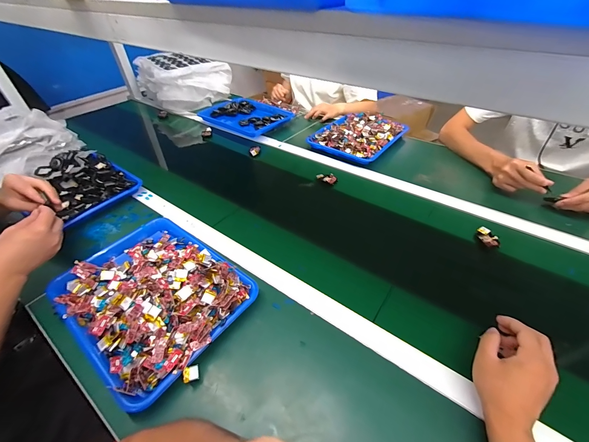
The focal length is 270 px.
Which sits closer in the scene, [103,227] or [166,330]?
[166,330]

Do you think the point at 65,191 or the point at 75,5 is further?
the point at 65,191

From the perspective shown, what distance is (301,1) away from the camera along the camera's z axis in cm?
23.1

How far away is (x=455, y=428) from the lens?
1.086ft

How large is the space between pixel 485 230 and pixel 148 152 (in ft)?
5.002

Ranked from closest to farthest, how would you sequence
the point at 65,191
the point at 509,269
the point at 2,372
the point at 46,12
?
the point at 2,372, the point at 65,191, the point at 509,269, the point at 46,12

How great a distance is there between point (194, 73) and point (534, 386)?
1.320 meters

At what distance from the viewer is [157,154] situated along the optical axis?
1401mm

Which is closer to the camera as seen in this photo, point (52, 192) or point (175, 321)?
point (175, 321)

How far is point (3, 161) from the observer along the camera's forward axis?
2.365 feet

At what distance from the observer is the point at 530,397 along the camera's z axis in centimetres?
31.2

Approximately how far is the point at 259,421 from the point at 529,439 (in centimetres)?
31.4

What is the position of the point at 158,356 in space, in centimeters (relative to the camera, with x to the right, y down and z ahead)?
(-19.4, 19.5, 38.8)

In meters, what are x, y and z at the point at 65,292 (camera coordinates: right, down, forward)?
(-0.424, 0.132, 0.502)

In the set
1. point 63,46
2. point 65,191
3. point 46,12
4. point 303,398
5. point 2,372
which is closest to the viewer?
point 303,398

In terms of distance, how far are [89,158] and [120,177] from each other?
0.145 m

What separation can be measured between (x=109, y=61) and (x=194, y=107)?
0.809m

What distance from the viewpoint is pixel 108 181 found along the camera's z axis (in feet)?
2.372

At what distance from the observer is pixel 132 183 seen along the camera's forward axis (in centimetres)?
70.4

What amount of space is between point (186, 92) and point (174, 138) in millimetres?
201

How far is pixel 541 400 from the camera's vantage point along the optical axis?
1.033 feet

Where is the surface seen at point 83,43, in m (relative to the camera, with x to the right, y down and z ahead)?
(-1.015, -0.852, 1.302)

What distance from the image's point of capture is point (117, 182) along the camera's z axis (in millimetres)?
706
